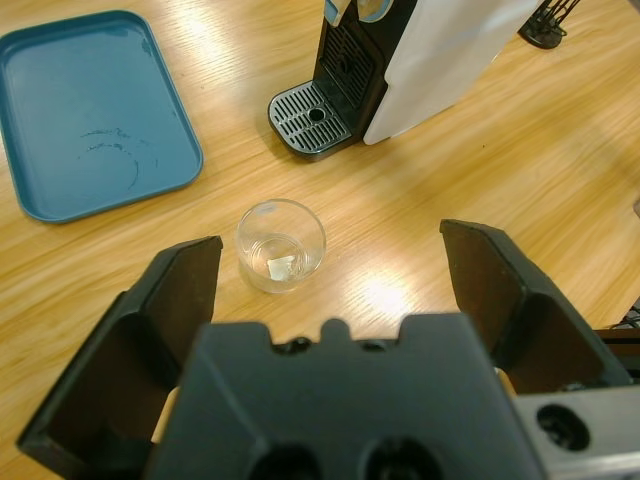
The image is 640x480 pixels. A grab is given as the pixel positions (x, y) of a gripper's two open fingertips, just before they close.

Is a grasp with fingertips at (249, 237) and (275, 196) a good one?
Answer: No

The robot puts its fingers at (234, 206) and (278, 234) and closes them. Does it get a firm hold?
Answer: Yes

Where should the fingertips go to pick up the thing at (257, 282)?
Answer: [[227, 250], [303, 198]]

